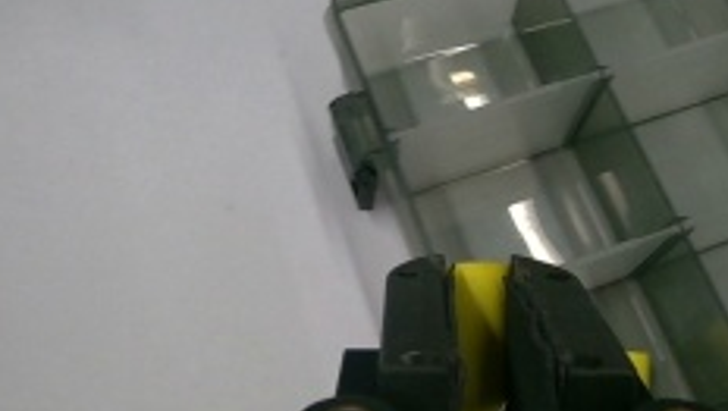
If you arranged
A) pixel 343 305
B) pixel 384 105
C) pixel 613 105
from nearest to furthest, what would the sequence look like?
pixel 613 105, pixel 343 305, pixel 384 105

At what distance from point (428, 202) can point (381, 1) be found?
6.2cm

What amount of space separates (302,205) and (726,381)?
0.13 metres

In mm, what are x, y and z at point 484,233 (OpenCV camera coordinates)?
(38, 9, 212)

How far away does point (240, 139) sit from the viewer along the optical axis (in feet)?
0.75

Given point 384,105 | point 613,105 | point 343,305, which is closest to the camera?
point 613,105

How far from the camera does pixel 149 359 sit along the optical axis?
20.2 cm

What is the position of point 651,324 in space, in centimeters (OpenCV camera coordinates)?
(8.7, 3.6, 19.8)

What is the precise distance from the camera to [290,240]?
215 mm

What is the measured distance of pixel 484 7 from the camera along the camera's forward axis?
221 mm

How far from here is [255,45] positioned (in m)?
0.24

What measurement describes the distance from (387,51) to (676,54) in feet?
0.29

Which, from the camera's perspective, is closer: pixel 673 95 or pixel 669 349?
pixel 669 349

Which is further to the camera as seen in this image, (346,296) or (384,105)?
(384,105)

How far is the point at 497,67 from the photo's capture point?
0.770ft

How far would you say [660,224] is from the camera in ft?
0.58

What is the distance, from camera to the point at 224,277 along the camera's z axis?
0.692ft

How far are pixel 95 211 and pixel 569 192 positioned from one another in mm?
151

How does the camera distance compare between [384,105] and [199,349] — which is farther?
[384,105]

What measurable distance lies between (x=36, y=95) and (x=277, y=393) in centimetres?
13.1

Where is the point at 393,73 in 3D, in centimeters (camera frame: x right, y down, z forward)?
(1.1, -4.4, 23.5)

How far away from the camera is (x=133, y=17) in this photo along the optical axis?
249 millimetres

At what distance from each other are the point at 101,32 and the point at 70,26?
0.01m
